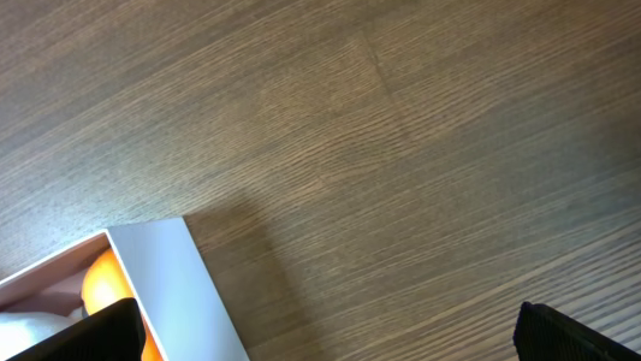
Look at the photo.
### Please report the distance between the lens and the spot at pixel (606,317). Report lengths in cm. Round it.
27 centimeters.

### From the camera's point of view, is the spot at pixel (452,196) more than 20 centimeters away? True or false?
True.

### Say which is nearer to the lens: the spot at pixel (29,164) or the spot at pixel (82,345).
The spot at pixel (82,345).

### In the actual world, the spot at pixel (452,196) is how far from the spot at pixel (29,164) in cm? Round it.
35 centimeters.

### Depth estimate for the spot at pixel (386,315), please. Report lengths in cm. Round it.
30 centimeters.

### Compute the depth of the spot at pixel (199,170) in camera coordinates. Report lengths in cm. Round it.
32 centimeters.

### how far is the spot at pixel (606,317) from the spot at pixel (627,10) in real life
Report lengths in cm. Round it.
23 centimeters.

